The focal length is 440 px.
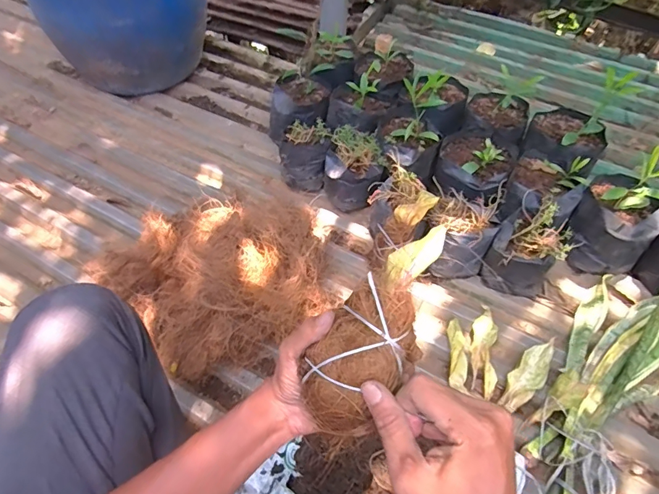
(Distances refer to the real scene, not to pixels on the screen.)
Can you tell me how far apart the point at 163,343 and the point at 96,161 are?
2.000 ft

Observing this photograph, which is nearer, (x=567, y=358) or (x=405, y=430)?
(x=405, y=430)

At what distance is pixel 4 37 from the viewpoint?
136.7cm

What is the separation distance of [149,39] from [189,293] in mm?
729

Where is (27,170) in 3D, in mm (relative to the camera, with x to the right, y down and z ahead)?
(-765, -193, 1063)

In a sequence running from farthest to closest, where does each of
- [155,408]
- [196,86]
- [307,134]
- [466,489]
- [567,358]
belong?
[196,86] → [307,134] → [567,358] → [155,408] → [466,489]

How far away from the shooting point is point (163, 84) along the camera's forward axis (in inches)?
48.69

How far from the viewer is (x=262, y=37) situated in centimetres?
147.3

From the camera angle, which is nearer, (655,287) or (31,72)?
(655,287)

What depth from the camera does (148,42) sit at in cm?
108.4

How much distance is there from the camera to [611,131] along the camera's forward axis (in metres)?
1.19

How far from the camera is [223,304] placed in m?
0.70

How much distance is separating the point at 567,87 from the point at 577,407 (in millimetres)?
911

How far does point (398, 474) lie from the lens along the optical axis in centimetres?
26.9

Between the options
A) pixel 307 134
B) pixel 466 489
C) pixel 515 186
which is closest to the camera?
pixel 466 489

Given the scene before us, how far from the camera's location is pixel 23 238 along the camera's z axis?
915 millimetres

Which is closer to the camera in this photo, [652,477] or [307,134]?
[652,477]

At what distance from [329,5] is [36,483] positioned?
1203 millimetres

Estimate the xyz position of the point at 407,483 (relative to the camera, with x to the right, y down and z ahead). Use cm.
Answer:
(4.7, 14.3, 26.7)

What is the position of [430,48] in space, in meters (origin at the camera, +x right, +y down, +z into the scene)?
(0.325, -0.645, 1.437)

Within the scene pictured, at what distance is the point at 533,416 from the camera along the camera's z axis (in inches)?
29.36

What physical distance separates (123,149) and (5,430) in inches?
34.80

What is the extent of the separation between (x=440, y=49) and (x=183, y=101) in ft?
2.73
